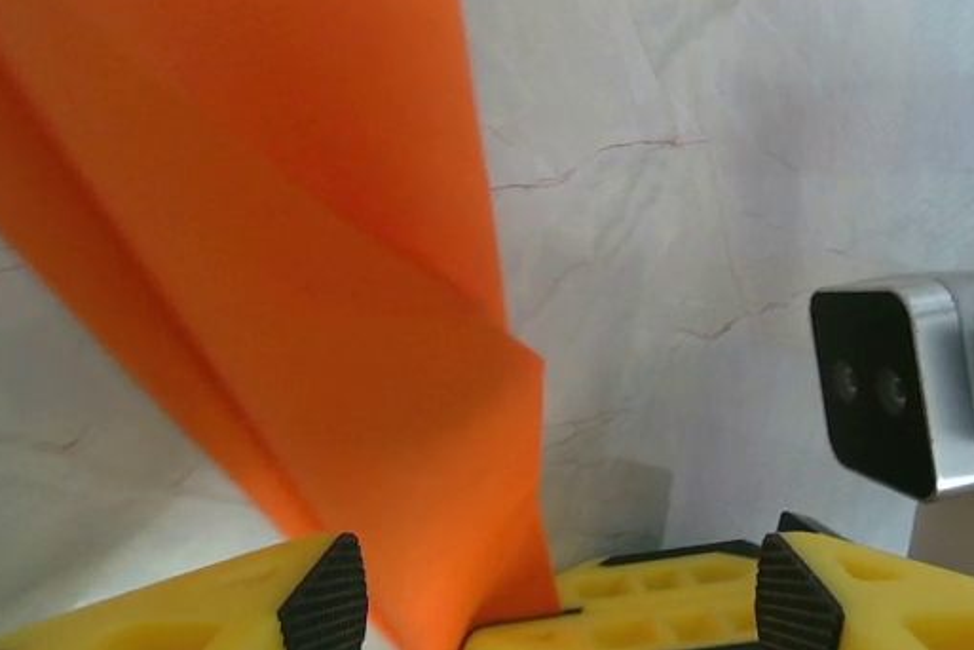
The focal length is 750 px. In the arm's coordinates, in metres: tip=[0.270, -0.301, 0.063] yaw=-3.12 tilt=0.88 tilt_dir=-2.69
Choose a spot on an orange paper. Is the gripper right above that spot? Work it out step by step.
Orange paper: pixel (232, 158)
Going straight down, the gripper lands at: (370, 486)
Error right in the picture: about -0.019 m
Error up in the picture: about 0.051 m
Picture right, in the arm's axes = (cos(yaw), sin(yaw)) = (cos(-3.12), sin(-3.12)) = (-1.000, -0.022)
Picture up, in the arm's axes = (-sin(yaw), cos(yaw)) = (0.022, -1.000)
Move = error right * picture right + error up * picture up = -0.019 * (-1.000, -0.022) + 0.051 * (0.022, -1.000) = (0.020, -0.051) m
New position = tip + move = (0.270, -0.301) + (0.020, -0.051) = (0.290, -0.352) m
Distance to move = sqrt(0.020^2 + (-0.051)^2) = 0.055 m
Lined up (within 0.02 m)? 0.055 >= 0.02, so no
